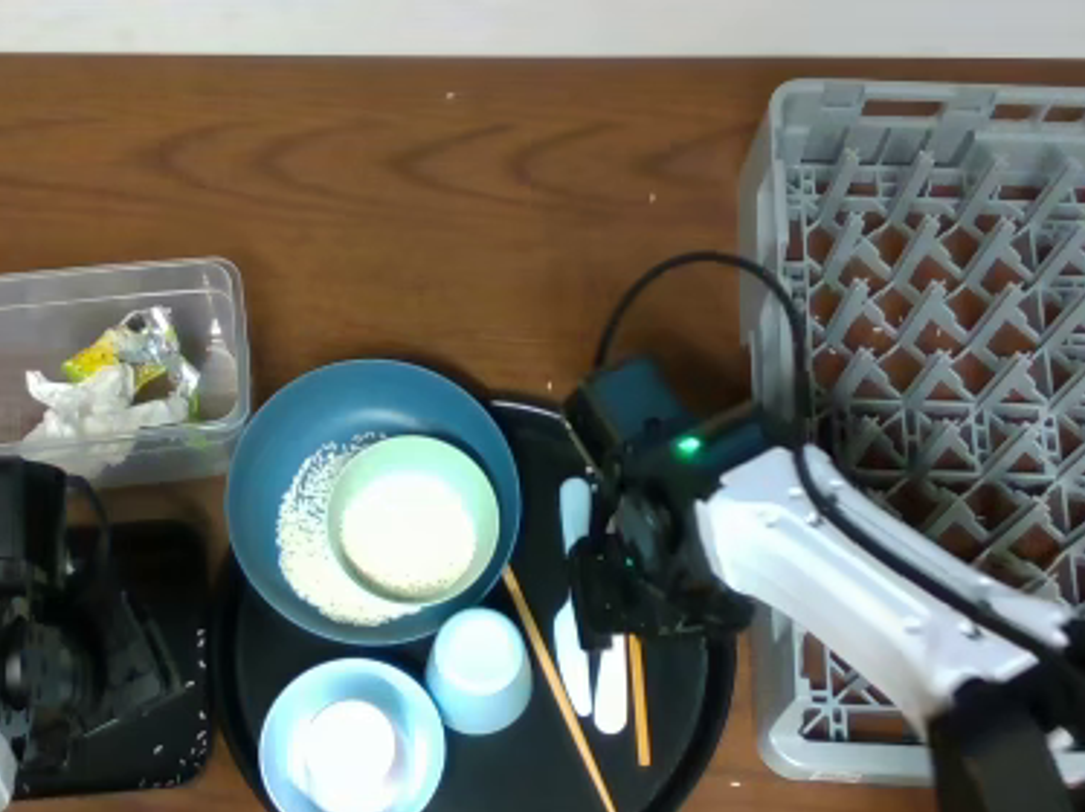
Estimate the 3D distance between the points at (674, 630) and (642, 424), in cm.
15.0
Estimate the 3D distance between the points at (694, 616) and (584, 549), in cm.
7.7
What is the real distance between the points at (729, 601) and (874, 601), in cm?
27.8
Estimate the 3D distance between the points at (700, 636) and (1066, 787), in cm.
36.0
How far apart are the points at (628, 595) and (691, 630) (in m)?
0.047
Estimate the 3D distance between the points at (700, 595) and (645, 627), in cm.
5.1
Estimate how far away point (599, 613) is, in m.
0.796
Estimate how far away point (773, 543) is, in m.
0.577
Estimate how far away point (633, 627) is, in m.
0.794
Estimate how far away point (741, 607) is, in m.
0.802
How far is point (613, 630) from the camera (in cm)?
79.2
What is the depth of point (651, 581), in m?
0.746
